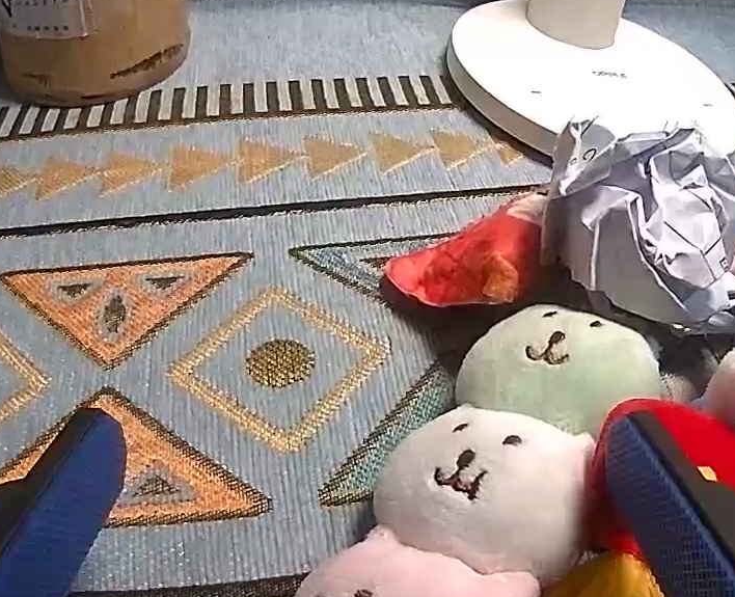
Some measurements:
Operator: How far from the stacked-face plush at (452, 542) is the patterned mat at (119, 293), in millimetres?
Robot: 129 millimeters
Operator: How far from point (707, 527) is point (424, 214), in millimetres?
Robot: 165 millimeters
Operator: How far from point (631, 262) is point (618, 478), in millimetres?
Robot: 54 millimeters
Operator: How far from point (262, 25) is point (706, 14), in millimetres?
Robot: 318 millimeters
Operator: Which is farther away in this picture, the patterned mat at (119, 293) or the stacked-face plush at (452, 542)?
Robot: I'd go with the patterned mat.
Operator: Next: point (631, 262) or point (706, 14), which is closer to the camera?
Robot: That's point (631, 262).
